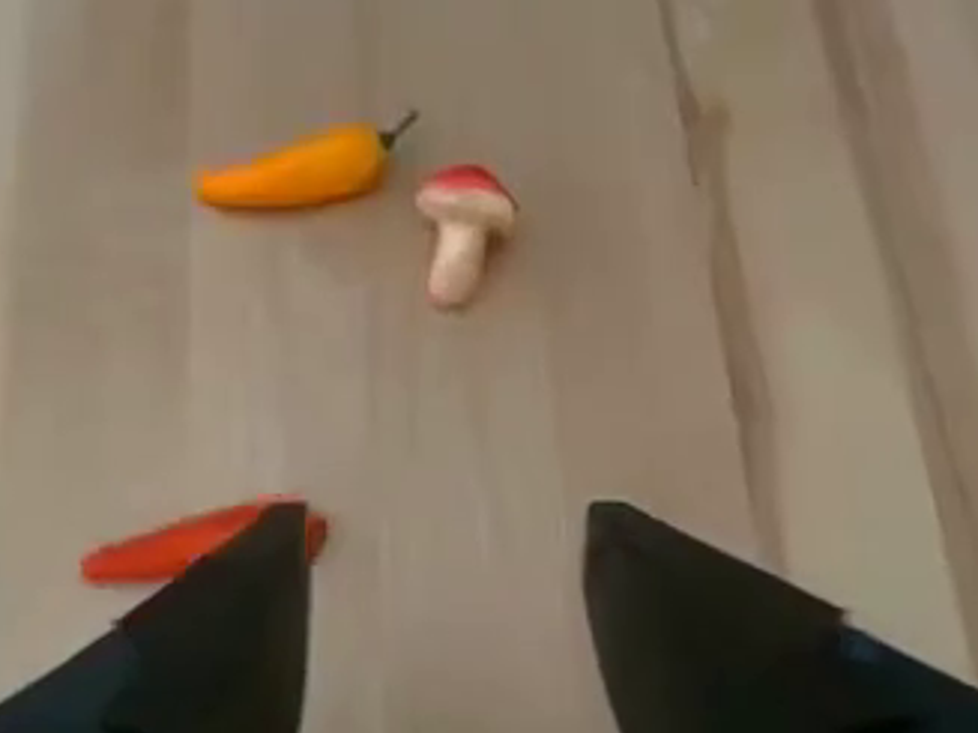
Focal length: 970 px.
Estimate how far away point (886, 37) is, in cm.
28.9
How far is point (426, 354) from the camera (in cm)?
25.2
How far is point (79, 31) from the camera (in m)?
0.281
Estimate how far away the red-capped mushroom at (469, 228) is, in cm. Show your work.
True span ≈ 3.2 cm
Edge pixels: (461, 165), (477, 289)
Apparent span = √((477 - 461)² + (289 - 165)²) = 125 px
Depth = focal length × true span / apparent span = 970 × 3.2 / 125 = 24.8 cm
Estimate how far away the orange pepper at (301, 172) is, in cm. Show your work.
True span ≈ 5.2 cm
Edge pixels: (200, 198), (389, 150)
Apparent span = √((389 - 200)² + (198 - 150)²) = 195 px
Depth = focal length × true span / apparent span = 970 × 5.2 / 195 = 25.9 cm
